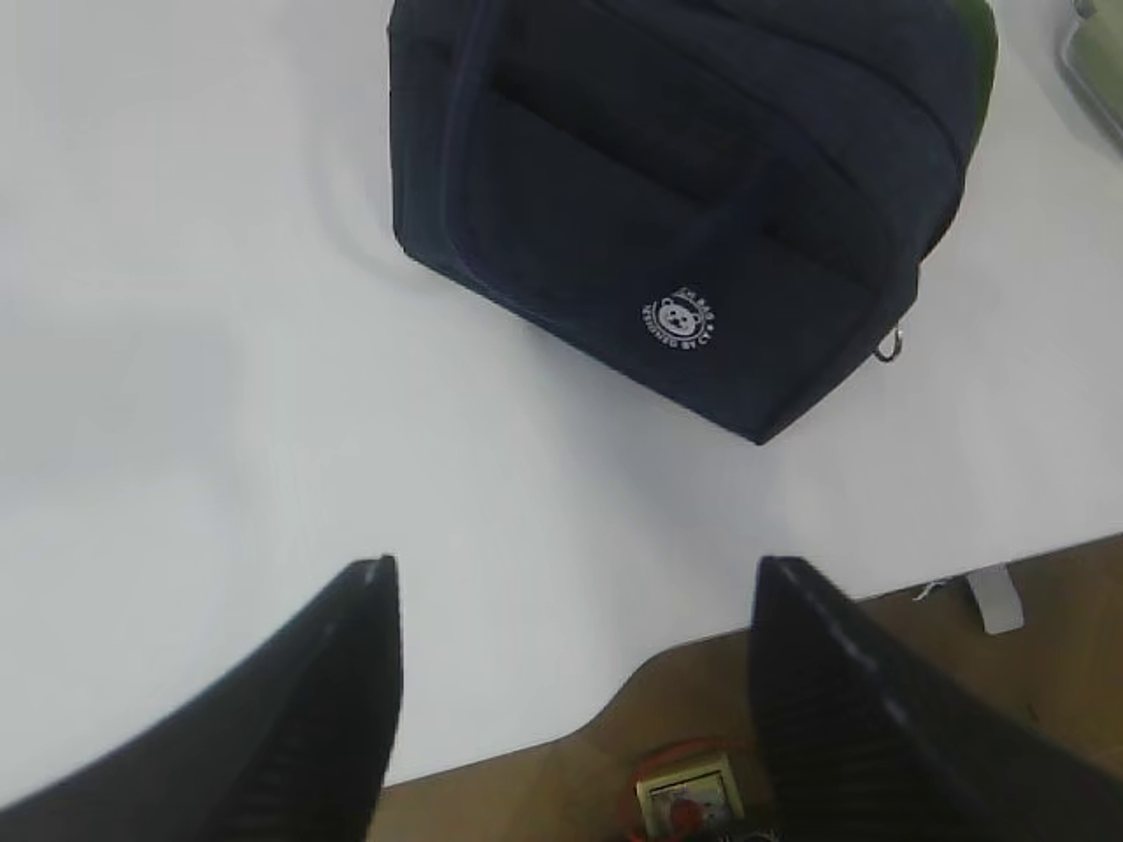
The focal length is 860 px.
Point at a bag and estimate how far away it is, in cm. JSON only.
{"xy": [704, 174], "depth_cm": 32.8}
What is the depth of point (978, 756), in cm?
7.2
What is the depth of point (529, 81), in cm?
34.3
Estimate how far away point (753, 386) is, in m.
0.39
